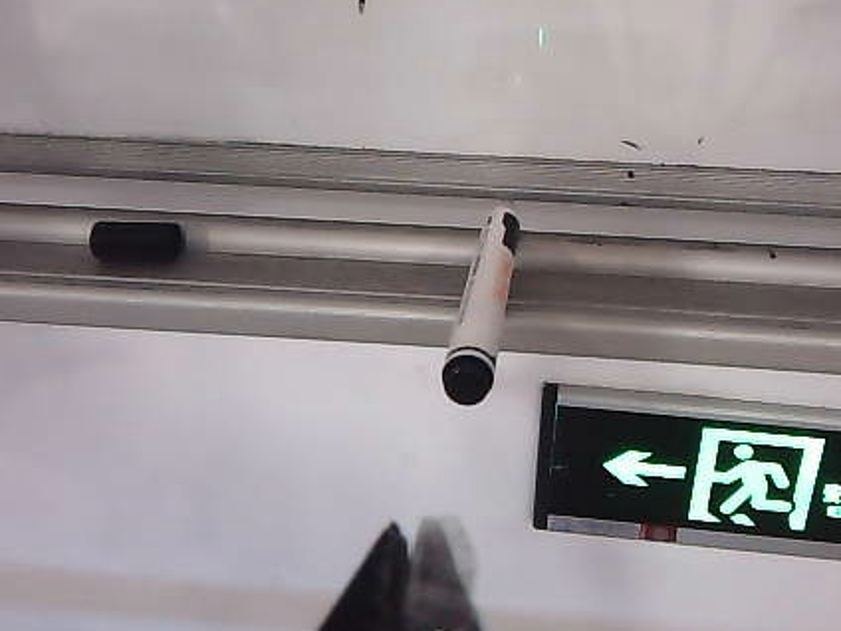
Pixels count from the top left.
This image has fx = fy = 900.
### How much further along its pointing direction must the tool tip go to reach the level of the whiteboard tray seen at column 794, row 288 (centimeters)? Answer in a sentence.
For the fingertips to be even with the whiteboard tray seen at column 794, row 288, the arm must advance 21.7 centimeters.

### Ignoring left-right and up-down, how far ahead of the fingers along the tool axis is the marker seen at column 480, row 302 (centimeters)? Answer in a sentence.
Only counting the approach direction, the marker seen at column 480, row 302 is forward of the fingertip plane by 16.6 centimeters.

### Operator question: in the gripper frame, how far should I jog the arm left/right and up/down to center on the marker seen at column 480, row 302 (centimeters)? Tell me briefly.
You'd move 0.3 centimeters right and 9.9 centimeters down.

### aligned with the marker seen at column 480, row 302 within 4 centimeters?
No.

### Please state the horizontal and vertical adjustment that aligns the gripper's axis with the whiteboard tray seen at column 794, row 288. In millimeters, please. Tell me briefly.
The gripper should go 122 millimeters right and 130 millimeters down.

